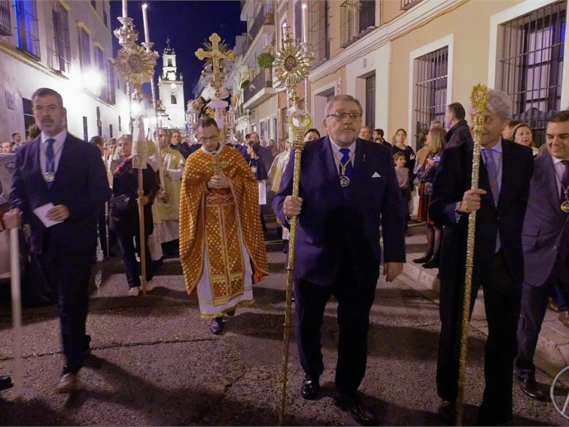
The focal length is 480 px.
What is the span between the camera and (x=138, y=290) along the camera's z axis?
562 cm

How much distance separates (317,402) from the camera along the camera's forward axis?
10.5 feet

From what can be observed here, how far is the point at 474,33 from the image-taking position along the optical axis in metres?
7.71

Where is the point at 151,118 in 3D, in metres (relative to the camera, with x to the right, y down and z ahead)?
(-2.33, -1.66, 8.37)

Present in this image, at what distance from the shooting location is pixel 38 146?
11.5 feet

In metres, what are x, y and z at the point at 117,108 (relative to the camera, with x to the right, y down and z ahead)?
(-10.81, -6.76, 30.82)

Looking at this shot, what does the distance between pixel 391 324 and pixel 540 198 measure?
76.5 inches

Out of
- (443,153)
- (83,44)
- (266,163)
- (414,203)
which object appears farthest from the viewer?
(83,44)

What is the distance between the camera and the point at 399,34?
1038 cm

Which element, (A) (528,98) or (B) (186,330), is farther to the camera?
(A) (528,98)

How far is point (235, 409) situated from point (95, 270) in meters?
4.47

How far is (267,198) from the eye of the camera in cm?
999

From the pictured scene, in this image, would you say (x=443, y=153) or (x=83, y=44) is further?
(x=83, y=44)

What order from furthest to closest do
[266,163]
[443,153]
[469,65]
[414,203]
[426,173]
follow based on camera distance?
1. [266,163]
2. [414,203]
3. [469,65]
4. [426,173]
5. [443,153]

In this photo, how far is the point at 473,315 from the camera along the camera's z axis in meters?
4.76

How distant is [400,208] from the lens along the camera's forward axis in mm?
3042

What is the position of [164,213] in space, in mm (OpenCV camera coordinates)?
(-1821, 0, 7234)

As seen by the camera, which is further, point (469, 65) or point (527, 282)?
point (469, 65)

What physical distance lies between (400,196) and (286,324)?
1.11 m

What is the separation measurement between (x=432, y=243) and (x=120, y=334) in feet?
12.8

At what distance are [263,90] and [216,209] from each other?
72.3ft

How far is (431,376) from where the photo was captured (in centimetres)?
352

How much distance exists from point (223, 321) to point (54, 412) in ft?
5.60
